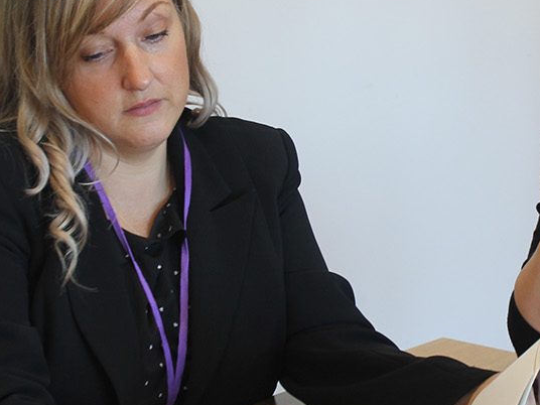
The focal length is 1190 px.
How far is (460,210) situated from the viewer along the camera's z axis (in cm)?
314

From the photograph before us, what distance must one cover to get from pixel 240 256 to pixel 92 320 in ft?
0.71

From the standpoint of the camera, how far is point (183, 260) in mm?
1577

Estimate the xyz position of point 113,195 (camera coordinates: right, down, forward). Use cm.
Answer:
(-20, -1, 160)

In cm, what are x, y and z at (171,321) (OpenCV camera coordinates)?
(-12, 15, 156)

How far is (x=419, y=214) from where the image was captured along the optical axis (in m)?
3.06

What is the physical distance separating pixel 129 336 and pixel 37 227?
6.9 inches

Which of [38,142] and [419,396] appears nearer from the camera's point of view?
[419,396]

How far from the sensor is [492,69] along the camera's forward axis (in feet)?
10.3

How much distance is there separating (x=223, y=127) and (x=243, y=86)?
1.04 m

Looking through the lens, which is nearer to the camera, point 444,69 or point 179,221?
point 179,221

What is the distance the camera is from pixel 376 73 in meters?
2.94

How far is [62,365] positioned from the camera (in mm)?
1499

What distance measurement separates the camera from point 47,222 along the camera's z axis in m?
1.51

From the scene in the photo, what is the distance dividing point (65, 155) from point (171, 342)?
27cm

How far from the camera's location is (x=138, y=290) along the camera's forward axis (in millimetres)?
1544

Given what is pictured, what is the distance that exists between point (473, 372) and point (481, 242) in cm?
189

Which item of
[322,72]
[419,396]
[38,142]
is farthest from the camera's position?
[322,72]

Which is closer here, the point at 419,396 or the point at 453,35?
the point at 419,396

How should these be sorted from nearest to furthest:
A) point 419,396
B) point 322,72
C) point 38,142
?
point 419,396, point 38,142, point 322,72

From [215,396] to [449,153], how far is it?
1679 millimetres

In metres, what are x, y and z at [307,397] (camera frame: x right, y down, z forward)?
(0.05, 0.24, 1.48)

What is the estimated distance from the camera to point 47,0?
5.07 feet
